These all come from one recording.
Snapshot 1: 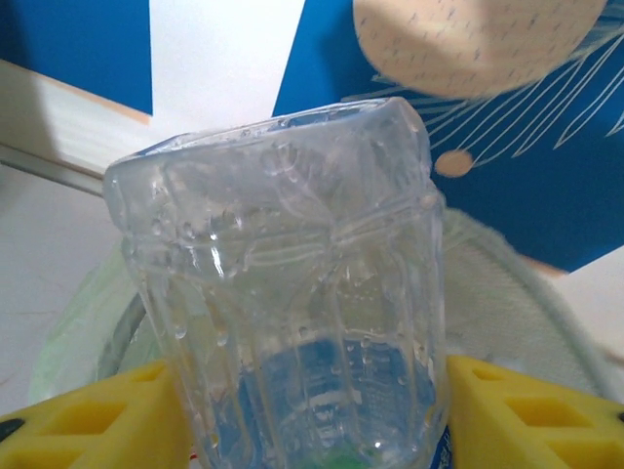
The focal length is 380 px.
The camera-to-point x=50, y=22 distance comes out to 14 in.
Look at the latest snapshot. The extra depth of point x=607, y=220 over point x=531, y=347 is 7 in.
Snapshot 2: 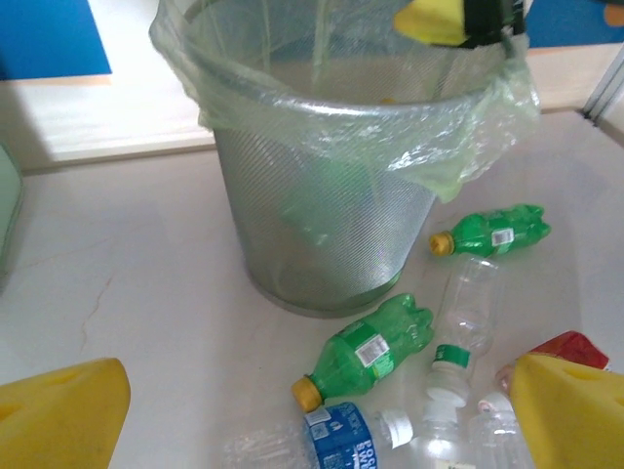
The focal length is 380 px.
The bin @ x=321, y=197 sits 11 in from the camera.
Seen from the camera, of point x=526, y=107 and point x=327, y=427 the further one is point x=327, y=427.
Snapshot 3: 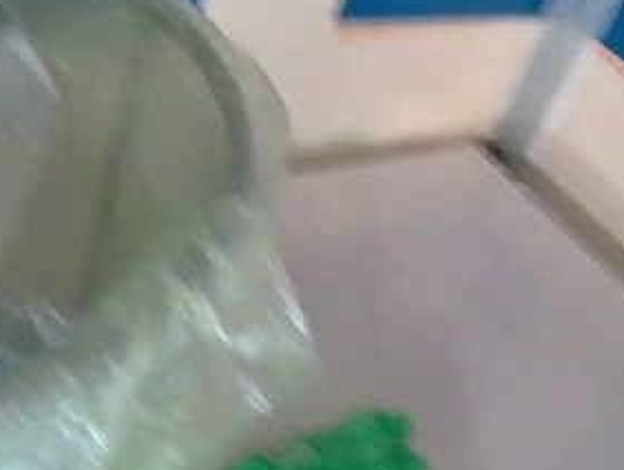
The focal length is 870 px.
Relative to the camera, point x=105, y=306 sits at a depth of 8 in.
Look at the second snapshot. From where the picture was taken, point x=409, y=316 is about 16 in away.
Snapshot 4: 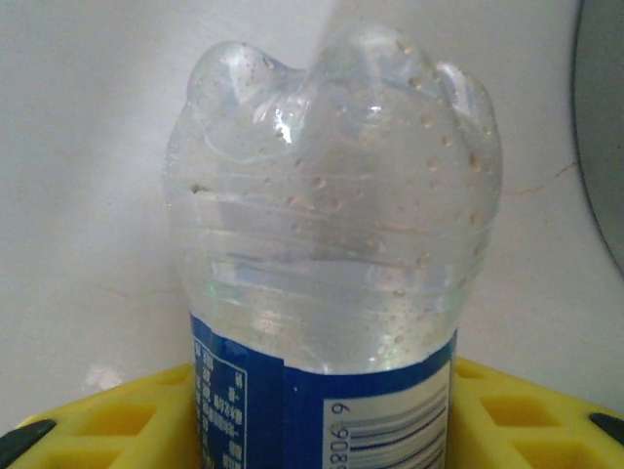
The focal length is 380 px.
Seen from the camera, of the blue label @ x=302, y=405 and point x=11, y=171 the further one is point x=11, y=171.
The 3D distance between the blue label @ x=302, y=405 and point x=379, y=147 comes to 2 in.
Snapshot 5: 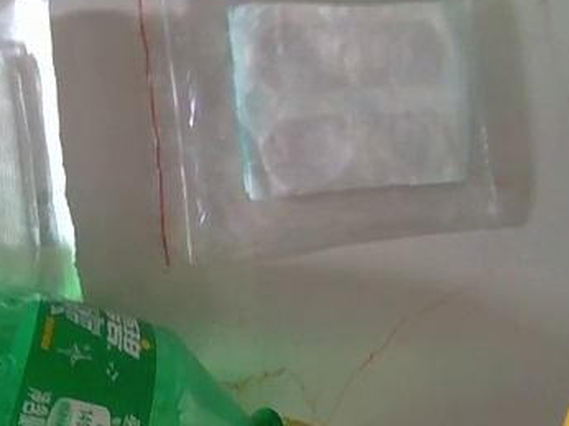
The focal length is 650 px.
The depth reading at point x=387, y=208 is 9 in.
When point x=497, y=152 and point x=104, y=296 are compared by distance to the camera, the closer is point x=104, y=296.
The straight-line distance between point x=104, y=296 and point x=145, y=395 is 2 in.
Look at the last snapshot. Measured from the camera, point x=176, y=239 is 8 in away.
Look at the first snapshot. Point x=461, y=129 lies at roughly 14 in from the camera.
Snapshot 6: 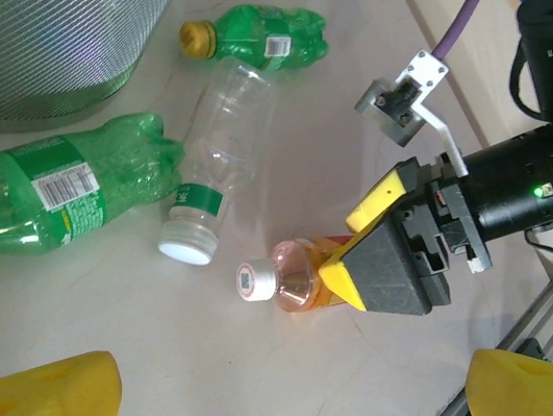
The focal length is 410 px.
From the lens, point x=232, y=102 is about 13 in away.
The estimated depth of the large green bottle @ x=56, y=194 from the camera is 9 in.
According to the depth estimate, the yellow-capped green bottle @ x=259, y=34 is 15 in from the camera.
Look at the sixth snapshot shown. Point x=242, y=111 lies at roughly 13 in from the camera.
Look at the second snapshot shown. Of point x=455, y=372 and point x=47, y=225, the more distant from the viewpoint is point x=47, y=225.
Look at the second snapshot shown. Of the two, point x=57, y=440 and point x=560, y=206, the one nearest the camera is point x=57, y=440.
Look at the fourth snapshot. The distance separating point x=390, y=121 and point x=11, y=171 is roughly 4 in.
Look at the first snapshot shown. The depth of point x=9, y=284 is 16 in.
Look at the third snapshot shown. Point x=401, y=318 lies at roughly 26 in from the camera.
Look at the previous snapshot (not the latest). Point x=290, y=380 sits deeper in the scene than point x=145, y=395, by 3 in.
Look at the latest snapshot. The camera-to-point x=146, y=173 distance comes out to 11 in.
